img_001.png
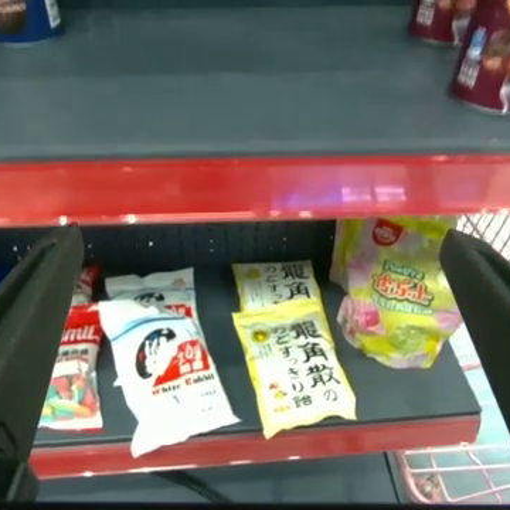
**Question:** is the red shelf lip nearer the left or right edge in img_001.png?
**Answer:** left

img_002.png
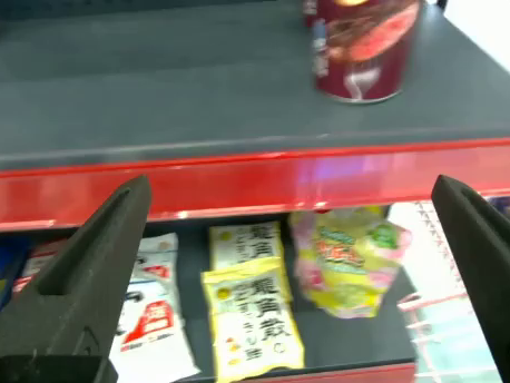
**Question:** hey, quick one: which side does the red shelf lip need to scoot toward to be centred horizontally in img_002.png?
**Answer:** left

